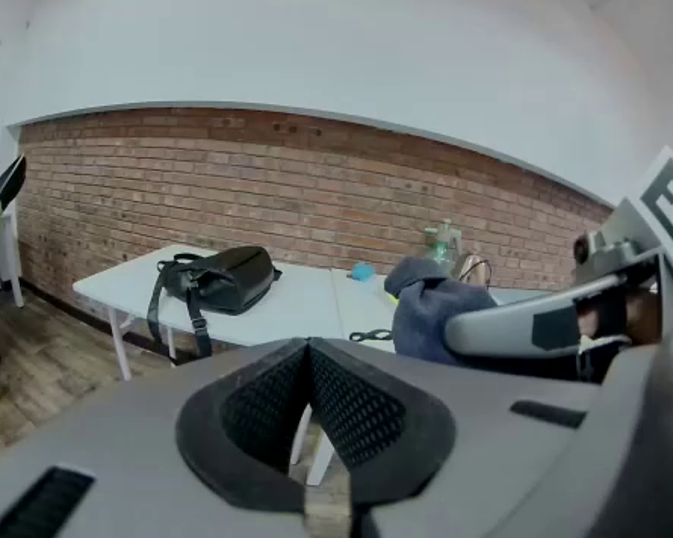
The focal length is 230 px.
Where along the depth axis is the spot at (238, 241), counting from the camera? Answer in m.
Around 1.025 meters.
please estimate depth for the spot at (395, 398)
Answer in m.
Around 0.064 meters.
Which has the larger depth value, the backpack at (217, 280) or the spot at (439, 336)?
The backpack at (217, 280).
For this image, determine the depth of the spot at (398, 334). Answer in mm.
Around 166 millimeters.
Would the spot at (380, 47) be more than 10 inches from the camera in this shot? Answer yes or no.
Yes.
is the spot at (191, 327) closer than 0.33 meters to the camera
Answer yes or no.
No.
